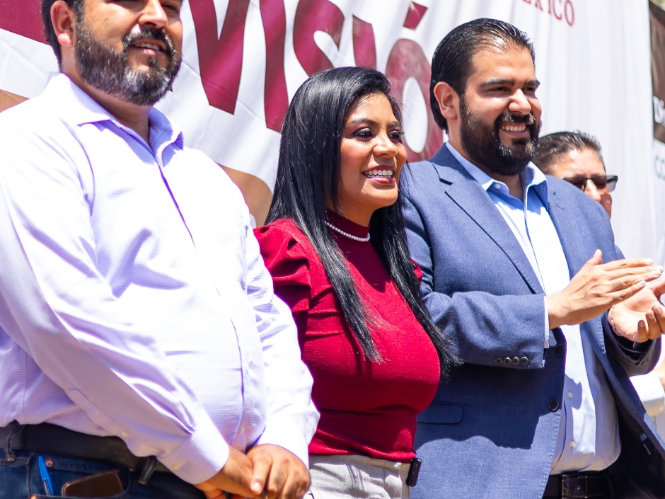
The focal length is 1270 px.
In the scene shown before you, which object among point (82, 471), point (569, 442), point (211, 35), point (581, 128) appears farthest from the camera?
point (581, 128)

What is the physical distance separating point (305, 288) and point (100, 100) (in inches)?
18.0

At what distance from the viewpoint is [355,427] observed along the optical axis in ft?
6.74

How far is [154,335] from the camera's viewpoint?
1.61 metres

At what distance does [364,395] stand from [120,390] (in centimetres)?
58

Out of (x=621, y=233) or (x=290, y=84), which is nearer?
(x=290, y=84)

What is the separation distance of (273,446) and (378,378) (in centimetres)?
34

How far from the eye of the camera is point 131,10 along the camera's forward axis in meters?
1.90

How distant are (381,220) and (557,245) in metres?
0.53

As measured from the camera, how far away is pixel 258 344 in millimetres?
1804

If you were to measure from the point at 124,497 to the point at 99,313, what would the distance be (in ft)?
0.79

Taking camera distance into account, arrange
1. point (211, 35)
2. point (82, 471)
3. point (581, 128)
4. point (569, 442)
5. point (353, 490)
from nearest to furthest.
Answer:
1. point (82, 471)
2. point (353, 490)
3. point (569, 442)
4. point (211, 35)
5. point (581, 128)

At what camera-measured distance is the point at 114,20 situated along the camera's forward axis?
1.88 meters

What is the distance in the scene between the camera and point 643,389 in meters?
2.92

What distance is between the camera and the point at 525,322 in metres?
2.30

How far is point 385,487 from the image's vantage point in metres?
2.04

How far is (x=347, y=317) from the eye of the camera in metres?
2.08

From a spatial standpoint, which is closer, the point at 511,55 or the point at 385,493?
the point at 385,493

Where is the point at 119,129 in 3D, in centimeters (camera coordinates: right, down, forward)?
(-31, -17, 184)

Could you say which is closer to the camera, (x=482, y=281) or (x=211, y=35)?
(x=482, y=281)

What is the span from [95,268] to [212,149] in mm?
1291

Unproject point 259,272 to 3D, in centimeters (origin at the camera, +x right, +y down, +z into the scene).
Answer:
(-11, 4, 194)

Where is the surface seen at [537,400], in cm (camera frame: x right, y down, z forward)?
(39, 28, 237)
